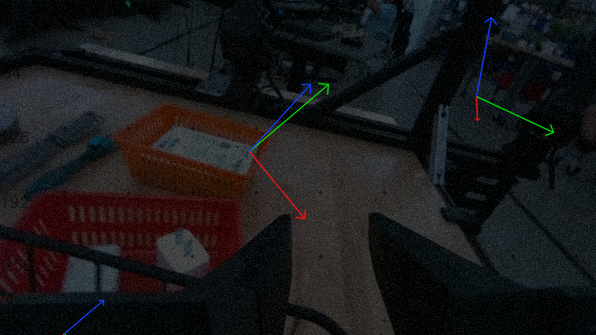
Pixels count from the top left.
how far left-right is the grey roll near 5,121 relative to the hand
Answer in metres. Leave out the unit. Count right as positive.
-0.360
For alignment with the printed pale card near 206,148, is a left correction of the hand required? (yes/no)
Yes
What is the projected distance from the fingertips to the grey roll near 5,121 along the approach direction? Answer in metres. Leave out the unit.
0.254
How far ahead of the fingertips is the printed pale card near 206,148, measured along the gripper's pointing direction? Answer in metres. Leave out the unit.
0.263
